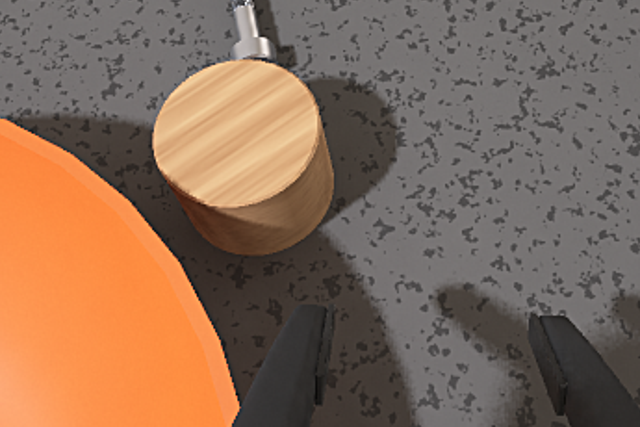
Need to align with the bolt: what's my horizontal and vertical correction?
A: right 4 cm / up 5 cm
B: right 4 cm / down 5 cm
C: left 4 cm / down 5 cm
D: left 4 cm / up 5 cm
D
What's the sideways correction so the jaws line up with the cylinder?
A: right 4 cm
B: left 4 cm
B
